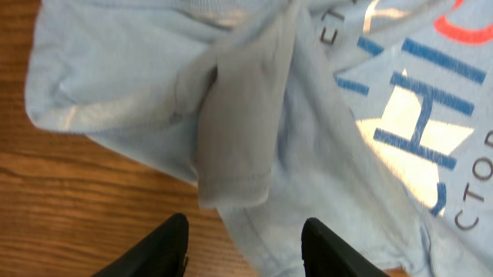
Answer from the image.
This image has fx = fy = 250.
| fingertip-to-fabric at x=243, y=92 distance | 6 cm |
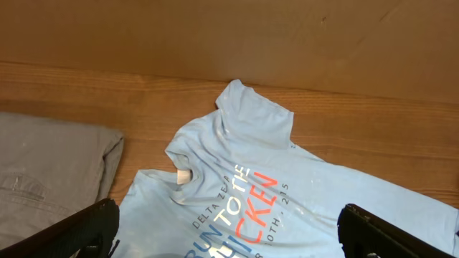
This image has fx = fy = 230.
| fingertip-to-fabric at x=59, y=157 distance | 41 cm |
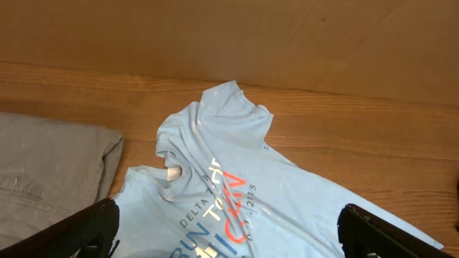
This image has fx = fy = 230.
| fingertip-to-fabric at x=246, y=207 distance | 42 cm |
